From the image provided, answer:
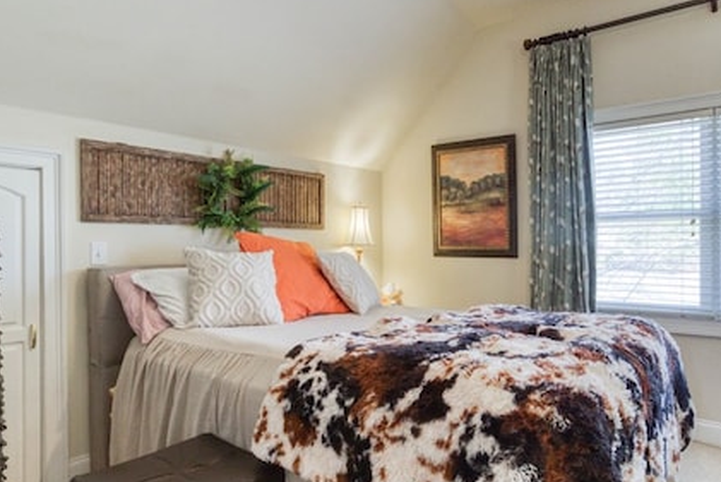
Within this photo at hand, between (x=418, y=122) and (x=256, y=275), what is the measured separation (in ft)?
7.51

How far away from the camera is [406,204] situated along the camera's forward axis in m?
4.37

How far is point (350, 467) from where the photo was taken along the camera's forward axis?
4.66 feet

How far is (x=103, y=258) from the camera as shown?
9.11ft

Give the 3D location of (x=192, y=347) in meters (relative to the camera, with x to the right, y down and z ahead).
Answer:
(-0.72, 0.46, 2.21)

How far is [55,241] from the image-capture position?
2.60 m

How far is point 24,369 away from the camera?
2.51m

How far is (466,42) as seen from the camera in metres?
3.90

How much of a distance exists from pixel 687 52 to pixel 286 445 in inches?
127

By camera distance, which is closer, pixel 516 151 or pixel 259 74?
pixel 259 74

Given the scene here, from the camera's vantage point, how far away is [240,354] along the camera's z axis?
79.9 inches

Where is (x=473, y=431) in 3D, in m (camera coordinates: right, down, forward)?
(0.29, 0.48, 1.21)

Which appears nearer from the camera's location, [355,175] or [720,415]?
[720,415]

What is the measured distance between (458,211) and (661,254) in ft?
5.02

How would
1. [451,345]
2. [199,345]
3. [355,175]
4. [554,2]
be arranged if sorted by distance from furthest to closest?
1. [355,175]
2. [554,2]
3. [199,345]
4. [451,345]

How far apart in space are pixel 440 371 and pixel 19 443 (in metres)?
2.21

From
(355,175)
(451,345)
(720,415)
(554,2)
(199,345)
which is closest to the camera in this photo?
(451,345)

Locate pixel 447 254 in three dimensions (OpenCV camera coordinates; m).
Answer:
(0.74, 0.12, 4.06)

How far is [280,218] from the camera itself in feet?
12.0

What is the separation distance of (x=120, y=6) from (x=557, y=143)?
2.67 metres

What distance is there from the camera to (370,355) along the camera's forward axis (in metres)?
1.58

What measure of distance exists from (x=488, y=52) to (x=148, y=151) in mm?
2581

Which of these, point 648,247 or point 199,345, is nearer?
point 199,345
